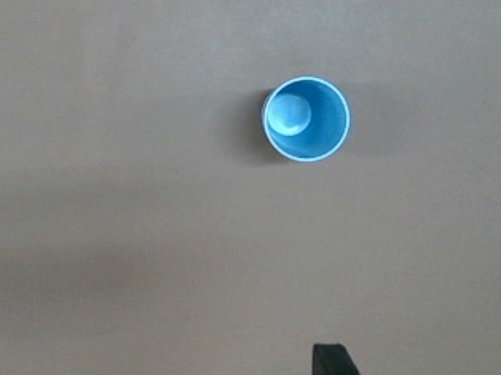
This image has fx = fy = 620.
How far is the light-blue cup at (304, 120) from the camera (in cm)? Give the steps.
Actual size ≈ 9.1 cm
Edge pixels: (276, 149), (336, 89)
Size in pixels = √((336 - 276)² + (149 - 89)²) = 85 px
Depth = focal length × actual size / size in pixels = 620 × 9.1 / 85 = 66.4 cm
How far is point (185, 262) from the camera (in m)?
0.70
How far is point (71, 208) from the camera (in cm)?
69.6
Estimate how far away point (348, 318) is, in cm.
69.4
